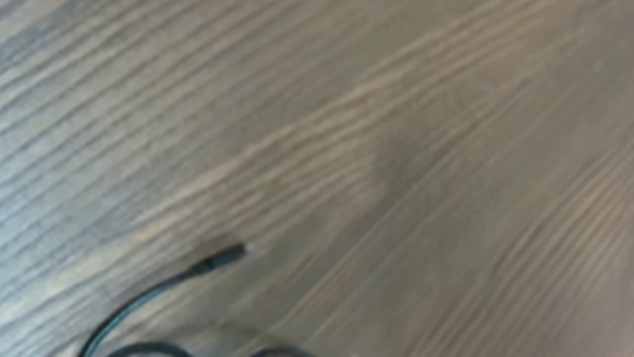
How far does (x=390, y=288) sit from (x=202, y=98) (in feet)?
0.559

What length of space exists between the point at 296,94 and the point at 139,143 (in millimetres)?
107

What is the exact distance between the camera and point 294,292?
0.379 meters

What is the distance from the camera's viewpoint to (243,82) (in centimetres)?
37.3

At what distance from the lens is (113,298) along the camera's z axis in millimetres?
312

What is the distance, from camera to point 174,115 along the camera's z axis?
0.344m

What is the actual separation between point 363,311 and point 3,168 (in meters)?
0.227

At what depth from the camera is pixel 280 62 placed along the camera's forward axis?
39.1 centimetres

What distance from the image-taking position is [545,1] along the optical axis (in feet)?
1.853

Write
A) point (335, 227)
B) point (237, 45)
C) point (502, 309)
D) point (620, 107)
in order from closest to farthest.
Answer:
point (237, 45), point (335, 227), point (502, 309), point (620, 107)

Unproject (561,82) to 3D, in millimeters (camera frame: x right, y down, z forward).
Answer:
(195, -77, 565)

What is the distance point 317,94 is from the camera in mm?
405

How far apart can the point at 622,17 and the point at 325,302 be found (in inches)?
16.68

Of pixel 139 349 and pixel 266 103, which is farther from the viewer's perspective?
pixel 266 103

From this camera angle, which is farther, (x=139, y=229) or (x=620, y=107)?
(x=620, y=107)

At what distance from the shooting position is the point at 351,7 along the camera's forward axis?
431mm

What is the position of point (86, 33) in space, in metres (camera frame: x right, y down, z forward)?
(-0.114, -0.072, 0.319)

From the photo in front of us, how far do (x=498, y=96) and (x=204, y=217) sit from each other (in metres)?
0.265

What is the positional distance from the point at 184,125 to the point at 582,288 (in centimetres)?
36.6

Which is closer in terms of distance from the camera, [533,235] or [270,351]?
[270,351]

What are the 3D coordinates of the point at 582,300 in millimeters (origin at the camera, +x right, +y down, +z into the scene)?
(208, 98, 552)

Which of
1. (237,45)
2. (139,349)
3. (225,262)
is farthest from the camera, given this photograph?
(237,45)

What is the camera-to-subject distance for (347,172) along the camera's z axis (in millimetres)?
413
